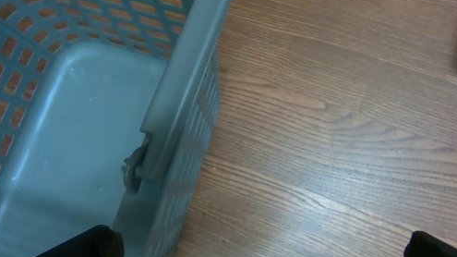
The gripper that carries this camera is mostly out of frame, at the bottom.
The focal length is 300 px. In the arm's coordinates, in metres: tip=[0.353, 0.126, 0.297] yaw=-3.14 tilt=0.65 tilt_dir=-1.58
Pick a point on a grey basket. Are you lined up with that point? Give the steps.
Grey basket: at (66, 110)
Going straight down, the gripper lands at: (257, 210)
Gap right in the image ≈ -0.253 m
Gap up in the image ≈ 0.124 m
Image right, in the arm's axes = (cos(yaw), sin(yaw)) = (cos(-3.14), sin(-3.14)) = (-1.000, -0.002)
Image up, in the arm's axes = (-sin(yaw), cos(yaw)) = (0.002, -1.000)
Move = gap right × image right + gap up × image up = -0.253 × (-1.000, -0.002) + 0.124 × (0.002, -1.000) = (0.253, -0.123) m
Target = tip + move = (0.353, 0.126) + (0.253, -0.123) = (0.606, 0.003) m
Length of the move = √(0.253² + (-0.123)²) = 0.281 m
Lined up (within 0.02 m)? 0.281 ≥ 0.02, so no
